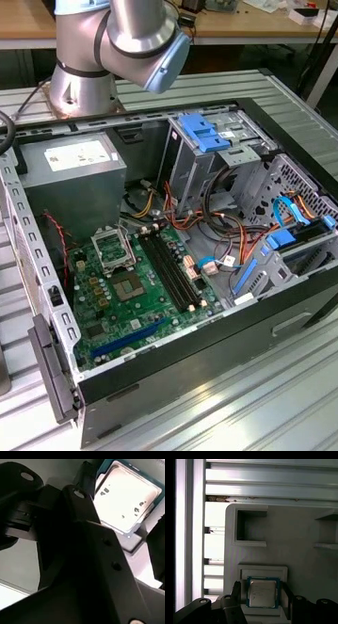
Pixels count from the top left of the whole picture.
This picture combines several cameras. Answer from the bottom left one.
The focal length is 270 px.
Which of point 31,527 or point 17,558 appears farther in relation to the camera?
point 17,558

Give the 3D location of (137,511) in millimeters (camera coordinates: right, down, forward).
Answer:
(30, -16, 147)

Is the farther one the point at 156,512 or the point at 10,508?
the point at 156,512

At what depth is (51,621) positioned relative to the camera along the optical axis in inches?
2.68

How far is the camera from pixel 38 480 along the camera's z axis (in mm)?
112

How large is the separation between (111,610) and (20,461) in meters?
0.11

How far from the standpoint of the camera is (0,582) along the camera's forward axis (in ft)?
0.70

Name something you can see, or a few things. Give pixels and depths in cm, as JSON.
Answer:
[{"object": "cpu", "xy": [126, 494], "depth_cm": 14.2}]

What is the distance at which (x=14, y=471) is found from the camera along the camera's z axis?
10.9 centimetres

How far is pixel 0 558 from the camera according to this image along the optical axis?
189mm

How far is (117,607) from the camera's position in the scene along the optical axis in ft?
0.23

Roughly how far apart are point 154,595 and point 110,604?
1.08 inches

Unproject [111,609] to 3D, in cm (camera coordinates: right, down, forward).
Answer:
(0.7, 1.7, 6.8)

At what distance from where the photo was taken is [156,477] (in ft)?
0.46

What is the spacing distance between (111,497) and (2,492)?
0.212 feet

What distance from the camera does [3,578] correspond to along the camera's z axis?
0.659ft

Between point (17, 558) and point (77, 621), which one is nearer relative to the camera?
point (77, 621)
